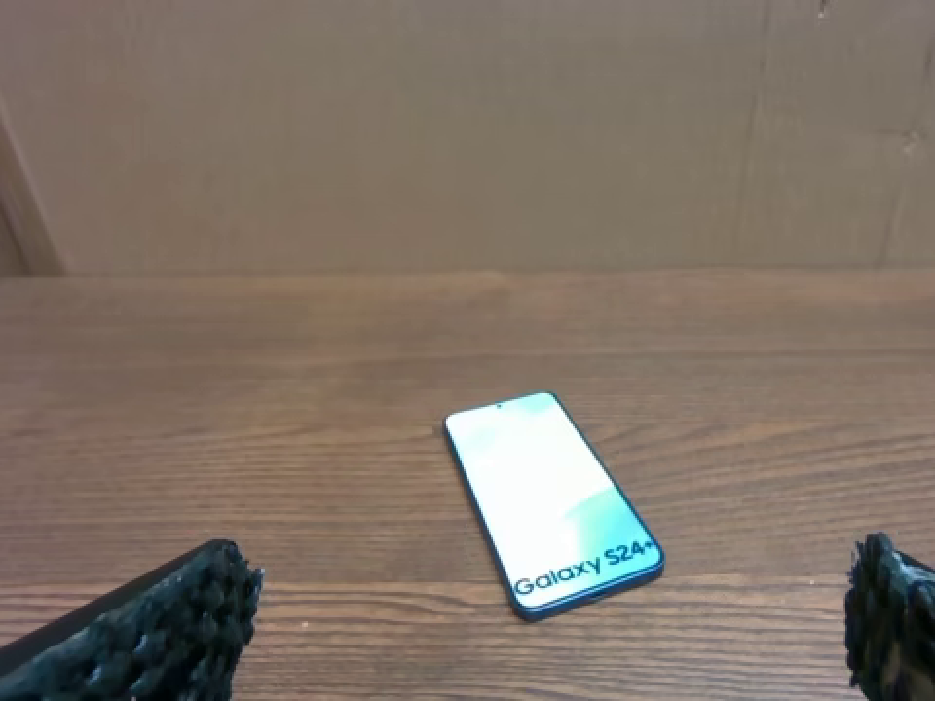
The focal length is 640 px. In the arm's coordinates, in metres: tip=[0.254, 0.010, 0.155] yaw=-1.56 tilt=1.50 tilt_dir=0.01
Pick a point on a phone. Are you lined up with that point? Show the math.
Phone: at (577, 548)
Going straight down, the gripper lands: below the image
Error right in the image: about 0.010 m
Error up in the image: about 0.151 m
Image right, in the arm's axes = (cos(yaw), sin(yaw)) = (cos(-1.56), sin(-1.56)) = (0.011, -1.000)
Image up, in the arm's axes = (-sin(yaw), cos(yaw)) = (1.000, 0.011)
Move = error right * image right + error up * image up = 0.010 * (0.011, -1.000) + 0.151 * (1.000, 0.011) = (0.151, -0.008) m
Target = tip + move = (0.254, 0.010) + (0.151, -0.008) = (0.405, 0.002) m
Distance to move = sqrt(0.151^2 + (-0.008)^2) = 0.151 m
Lined up (within 0.02 m)? 0.151 >= 0.02, so no
